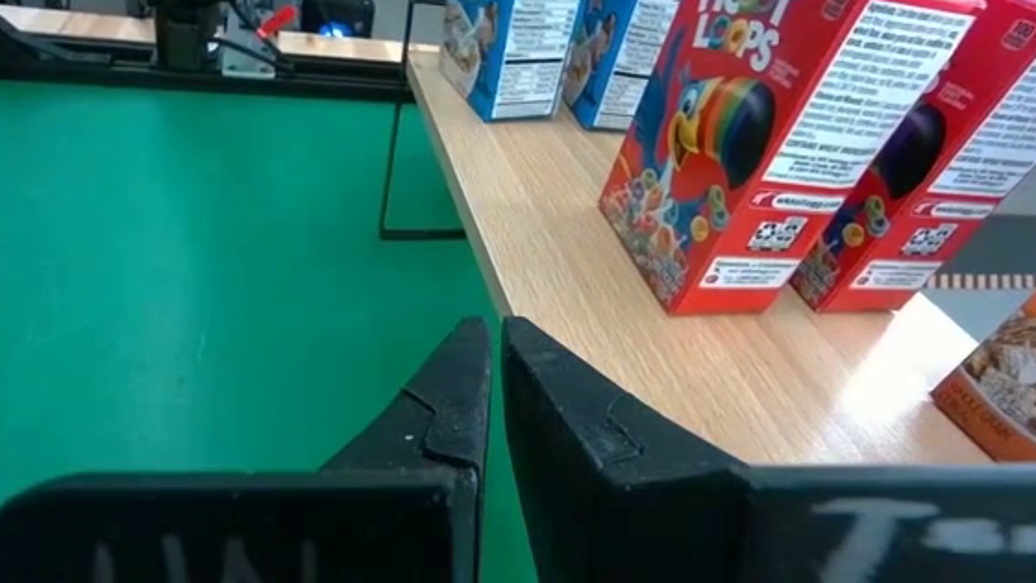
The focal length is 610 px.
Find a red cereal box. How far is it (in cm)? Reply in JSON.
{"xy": [820, 24], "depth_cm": 16.1}
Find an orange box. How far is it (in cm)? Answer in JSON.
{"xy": [990, 395], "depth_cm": 19.0}
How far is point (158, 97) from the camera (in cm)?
56.7
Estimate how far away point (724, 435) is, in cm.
18.1
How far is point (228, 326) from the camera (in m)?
0.365
